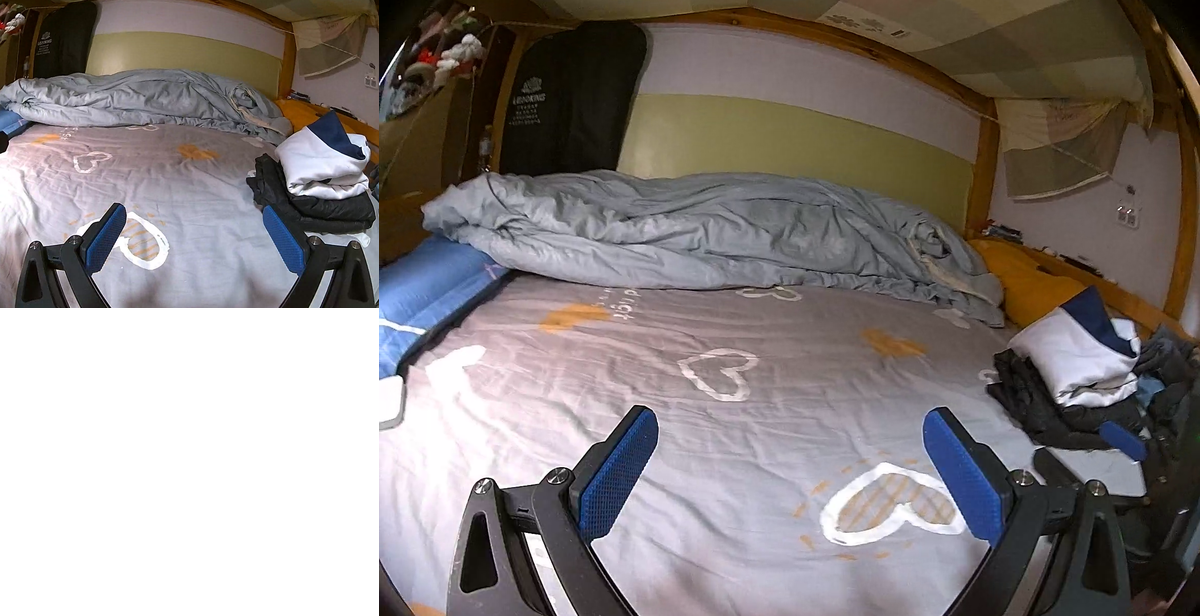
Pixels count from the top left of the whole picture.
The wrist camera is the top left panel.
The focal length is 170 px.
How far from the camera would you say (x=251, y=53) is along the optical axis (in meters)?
1.010

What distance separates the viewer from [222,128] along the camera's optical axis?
806 mm

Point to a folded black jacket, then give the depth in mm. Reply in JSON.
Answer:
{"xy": [318, 206], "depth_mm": 219}

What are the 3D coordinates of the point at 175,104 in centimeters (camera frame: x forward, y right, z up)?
(79.1, -6.8, 24.5)

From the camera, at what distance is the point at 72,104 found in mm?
631

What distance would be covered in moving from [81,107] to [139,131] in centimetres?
32.0

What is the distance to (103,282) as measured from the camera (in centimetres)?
14.1

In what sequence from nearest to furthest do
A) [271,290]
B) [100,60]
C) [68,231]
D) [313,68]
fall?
[271,290]
[68,231]
[313,68]
[100,60]

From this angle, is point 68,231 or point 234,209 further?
point 234,209

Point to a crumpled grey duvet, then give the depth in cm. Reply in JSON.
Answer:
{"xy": [141, 98], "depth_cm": 72.1}

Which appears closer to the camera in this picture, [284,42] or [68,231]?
[68,231]

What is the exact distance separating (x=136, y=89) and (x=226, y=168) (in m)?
0.597

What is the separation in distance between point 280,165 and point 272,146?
0.368 metres

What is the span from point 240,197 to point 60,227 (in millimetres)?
352

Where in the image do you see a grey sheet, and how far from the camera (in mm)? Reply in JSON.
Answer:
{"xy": [195, 190], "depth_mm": 351}

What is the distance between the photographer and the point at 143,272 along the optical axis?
0.557 feet

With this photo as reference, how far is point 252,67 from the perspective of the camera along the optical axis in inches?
41.56

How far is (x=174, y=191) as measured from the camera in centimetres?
34.5

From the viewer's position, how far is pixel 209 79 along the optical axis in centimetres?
91.8

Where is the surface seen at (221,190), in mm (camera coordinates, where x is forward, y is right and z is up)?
(356, 70, -80)
